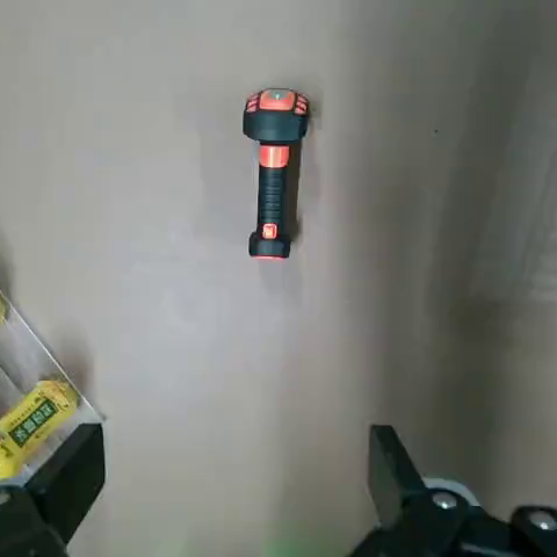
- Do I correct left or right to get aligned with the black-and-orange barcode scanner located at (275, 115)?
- Right.
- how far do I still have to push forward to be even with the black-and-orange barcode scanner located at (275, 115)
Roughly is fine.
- Roughly 0.33 meters.
